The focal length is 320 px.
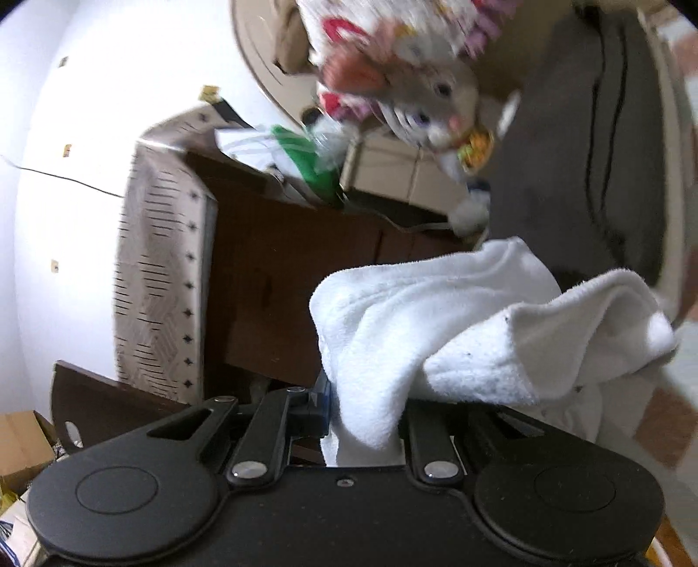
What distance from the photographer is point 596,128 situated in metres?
0.179

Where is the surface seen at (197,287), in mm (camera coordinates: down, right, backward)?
(-26, -252, -515)

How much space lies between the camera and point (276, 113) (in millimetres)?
989

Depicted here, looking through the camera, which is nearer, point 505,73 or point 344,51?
point 344,51

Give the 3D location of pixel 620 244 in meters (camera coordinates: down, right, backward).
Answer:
(-0.042, 0.202, -0.171)

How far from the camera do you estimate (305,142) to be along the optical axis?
73.8cm

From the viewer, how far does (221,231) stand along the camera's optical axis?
1.812ft

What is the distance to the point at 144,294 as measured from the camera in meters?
0.519

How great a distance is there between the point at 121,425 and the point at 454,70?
100.3 centimetres

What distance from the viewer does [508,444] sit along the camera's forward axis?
0.200ft

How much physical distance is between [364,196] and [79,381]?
82.5cm

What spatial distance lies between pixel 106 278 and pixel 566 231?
150.7 centimetres

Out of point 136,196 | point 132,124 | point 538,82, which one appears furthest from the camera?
point 132,124

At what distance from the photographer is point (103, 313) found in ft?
3.770

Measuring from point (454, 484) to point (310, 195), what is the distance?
2.534ft

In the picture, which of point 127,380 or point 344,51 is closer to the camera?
point 344,51

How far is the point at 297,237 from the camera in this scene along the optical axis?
1.837ft
